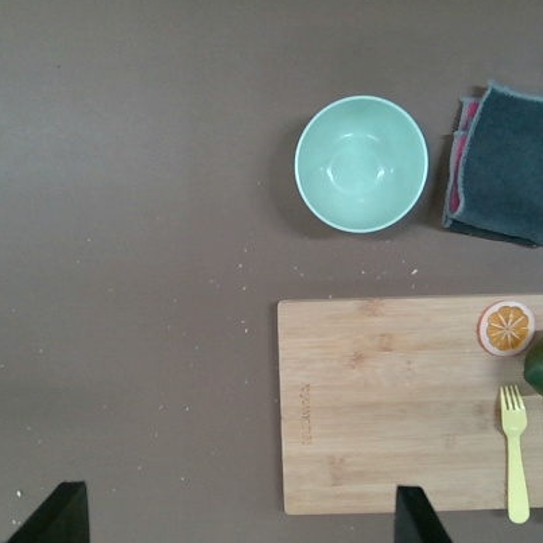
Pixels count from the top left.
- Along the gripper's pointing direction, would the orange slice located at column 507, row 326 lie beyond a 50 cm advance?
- no
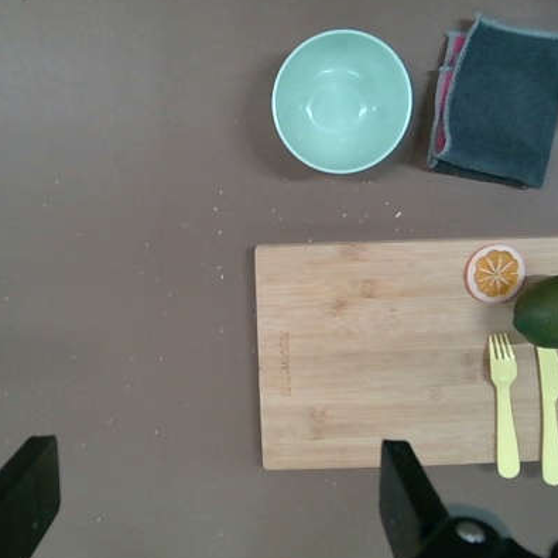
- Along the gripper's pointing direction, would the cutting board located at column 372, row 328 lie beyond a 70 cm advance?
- no
